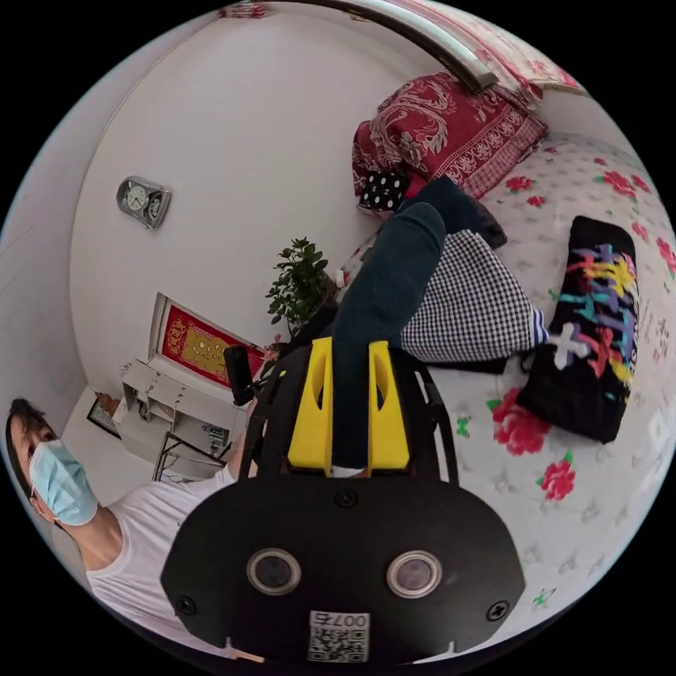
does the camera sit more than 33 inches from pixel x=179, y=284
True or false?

true

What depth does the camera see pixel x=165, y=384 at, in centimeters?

148.6 centimeters

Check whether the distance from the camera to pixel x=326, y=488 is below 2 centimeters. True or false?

false

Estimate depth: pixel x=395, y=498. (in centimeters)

4.3 centimeters

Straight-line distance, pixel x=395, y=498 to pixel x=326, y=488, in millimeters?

19 millimeters

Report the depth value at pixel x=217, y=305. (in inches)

48.9 inches

